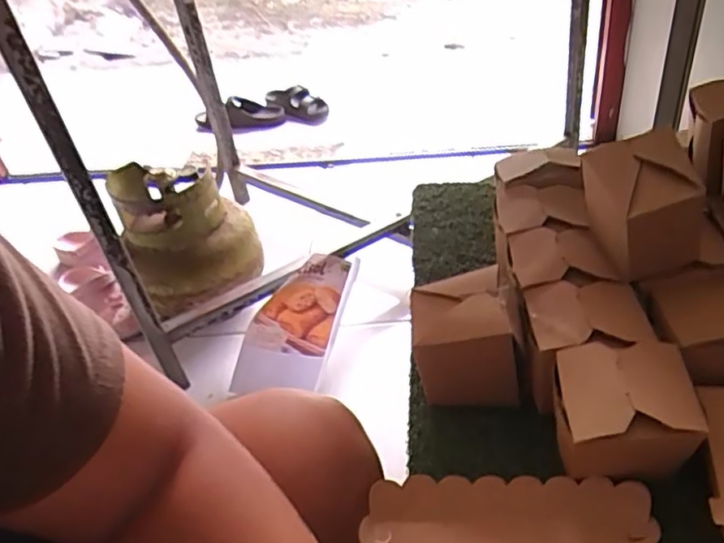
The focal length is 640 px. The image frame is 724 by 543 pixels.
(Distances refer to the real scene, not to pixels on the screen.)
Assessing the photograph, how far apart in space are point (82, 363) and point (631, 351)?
0.361 m

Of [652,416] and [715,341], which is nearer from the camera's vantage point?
[652,416]

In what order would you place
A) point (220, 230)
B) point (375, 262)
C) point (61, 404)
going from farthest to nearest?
point (375, 262), point (220, 230), point (61, 404)

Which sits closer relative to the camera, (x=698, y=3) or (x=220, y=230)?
(x=698, y=3)

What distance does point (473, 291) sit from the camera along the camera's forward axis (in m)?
0.527

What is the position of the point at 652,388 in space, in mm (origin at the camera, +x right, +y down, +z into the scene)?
(209, 84, 432)

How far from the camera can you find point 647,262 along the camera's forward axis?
1.701 feet

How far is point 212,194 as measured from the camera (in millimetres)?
1304

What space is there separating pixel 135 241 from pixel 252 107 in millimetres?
1357

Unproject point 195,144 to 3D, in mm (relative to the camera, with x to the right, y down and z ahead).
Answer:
(-638, -493, 2702)

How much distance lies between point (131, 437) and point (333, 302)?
923 millimetres

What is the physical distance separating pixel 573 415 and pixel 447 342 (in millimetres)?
115

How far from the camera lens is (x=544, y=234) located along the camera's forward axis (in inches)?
23.30

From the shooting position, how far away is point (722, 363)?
0.474 m

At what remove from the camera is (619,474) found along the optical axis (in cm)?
45.3

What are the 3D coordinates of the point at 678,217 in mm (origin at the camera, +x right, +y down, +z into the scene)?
(251, -44, 482)

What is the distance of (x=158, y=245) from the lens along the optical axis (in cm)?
129.3

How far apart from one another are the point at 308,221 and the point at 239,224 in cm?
26.9

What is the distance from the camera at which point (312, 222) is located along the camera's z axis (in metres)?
1.563

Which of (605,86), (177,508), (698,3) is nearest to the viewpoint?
(177,508)

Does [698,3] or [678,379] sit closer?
[678,379]

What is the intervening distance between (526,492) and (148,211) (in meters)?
1.004

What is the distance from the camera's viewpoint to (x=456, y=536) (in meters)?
0.460
